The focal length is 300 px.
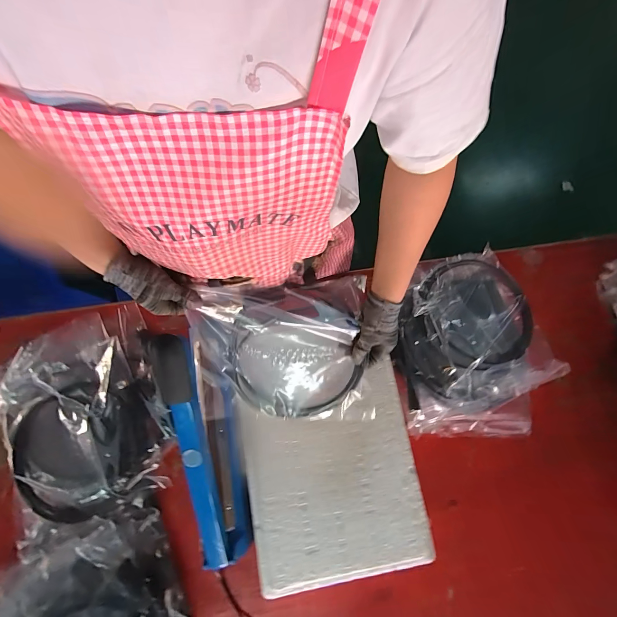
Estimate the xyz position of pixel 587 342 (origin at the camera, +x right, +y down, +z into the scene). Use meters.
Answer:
(0.561, 0.069, 0.605)

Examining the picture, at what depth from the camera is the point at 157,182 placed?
0.813ft

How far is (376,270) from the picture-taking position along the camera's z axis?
447 millimetres

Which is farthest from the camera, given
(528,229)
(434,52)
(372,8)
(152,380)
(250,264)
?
(528,229)

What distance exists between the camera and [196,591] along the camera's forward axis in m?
0.511

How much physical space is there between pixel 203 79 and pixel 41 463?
67.9cm

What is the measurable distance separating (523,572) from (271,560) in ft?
1.447

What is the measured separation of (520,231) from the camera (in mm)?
1669

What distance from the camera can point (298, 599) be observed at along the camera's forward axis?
0.511 m

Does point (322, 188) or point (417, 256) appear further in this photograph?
point (417, 256)

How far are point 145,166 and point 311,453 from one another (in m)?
0.475

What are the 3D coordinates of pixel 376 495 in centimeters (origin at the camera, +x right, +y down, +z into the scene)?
(11.3, 31.0, 49.8)

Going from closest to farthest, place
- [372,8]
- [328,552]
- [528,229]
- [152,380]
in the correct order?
[372,8]
[328,552]
[152,380]
[528,229]

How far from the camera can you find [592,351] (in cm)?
59.5

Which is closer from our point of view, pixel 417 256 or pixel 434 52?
pixel 434 52

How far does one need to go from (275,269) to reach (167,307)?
0.168 meters

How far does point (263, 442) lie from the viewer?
1.683 ft

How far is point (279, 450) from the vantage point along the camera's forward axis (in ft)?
1.682

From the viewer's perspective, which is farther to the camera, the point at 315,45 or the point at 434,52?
the point at 434,52

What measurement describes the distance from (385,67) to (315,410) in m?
0.458

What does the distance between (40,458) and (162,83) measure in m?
0.658

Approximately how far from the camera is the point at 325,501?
49.6cm

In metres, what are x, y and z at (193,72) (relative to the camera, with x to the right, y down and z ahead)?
(-0.074, -0.153, 0.195)
